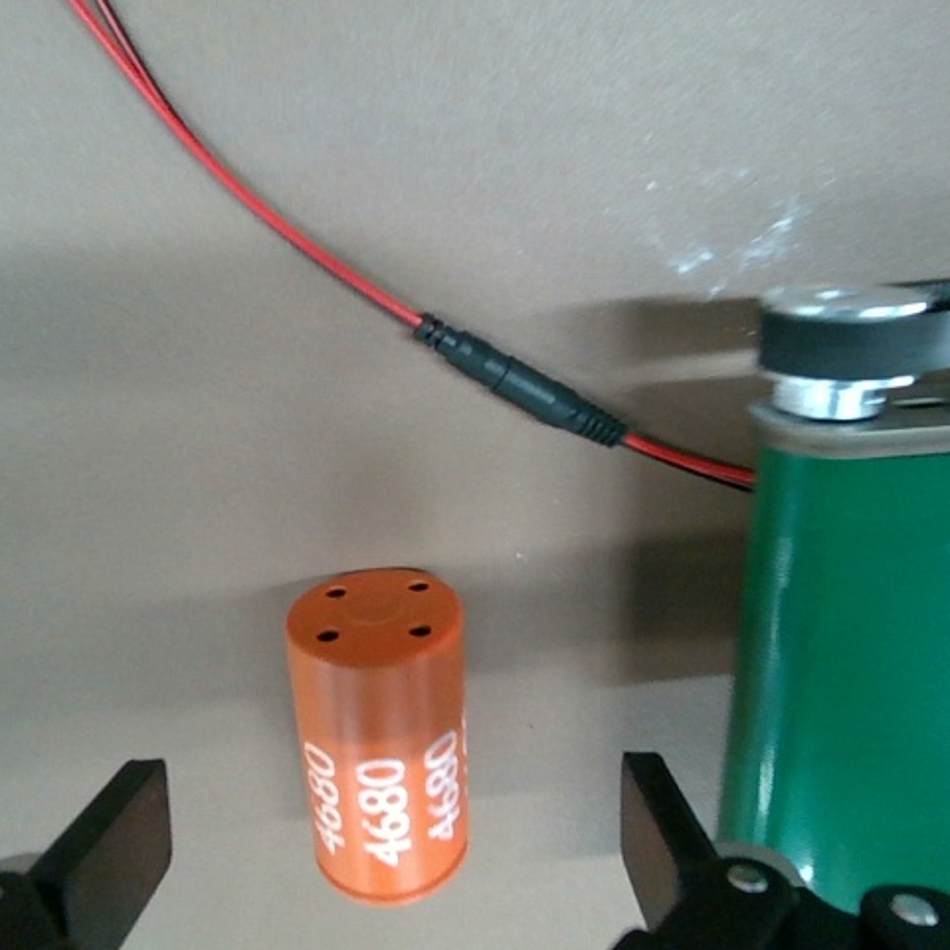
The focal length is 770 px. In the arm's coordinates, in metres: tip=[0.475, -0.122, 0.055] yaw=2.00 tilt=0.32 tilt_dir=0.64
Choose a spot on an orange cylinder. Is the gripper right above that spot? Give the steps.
Orange cylinder: pixel (373, 634)
Spot straight below the gripper: (397, 708)
Gap right in the image ~ -0.005 m
Gap up in the image ~ 0.015 m
Image right, in the arm's axes = (cos(yaw), sin(yaw)) = (cos(2.00), sin(2.00)) = (-0.416, 0.909)
Image up, in the arm's axes = (-sin(yaw), cos(yaw)) = (-0.909, -0.416)
Move = gap right * image right + gap up * image up = -0.005 * (-0.416, 0.909) + 0.015 * (-0.909, -0.416) = (-0.012, -0.011) m
Goal = tip + move = (0.475, -0.122) + (-0.012, -0.011) = (0.463, -0.133) m
Distance to move = sqrt((-0.012)**2 + (-0.011)**2) = 0.016 m
Lined up (within 0.02 m)? 0.016 < 0.02, so yes
